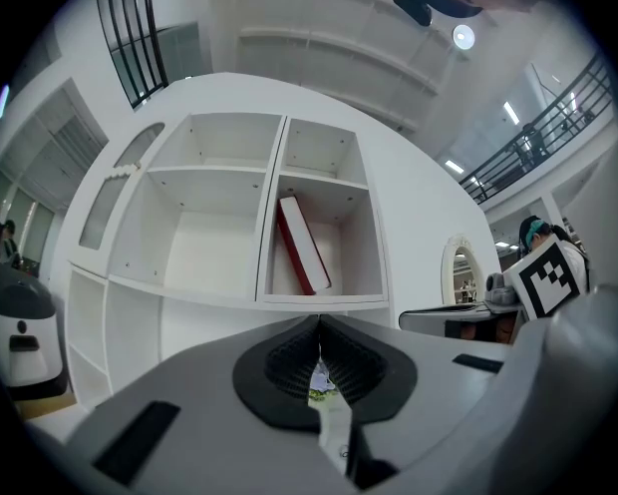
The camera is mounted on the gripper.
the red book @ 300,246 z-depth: 0.372 m
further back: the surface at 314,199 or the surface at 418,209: the surface at 418,209
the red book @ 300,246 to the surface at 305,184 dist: 0.174 m
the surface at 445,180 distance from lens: 1.085 m
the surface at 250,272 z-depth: 0.282 m
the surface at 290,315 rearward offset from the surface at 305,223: 0.098 m
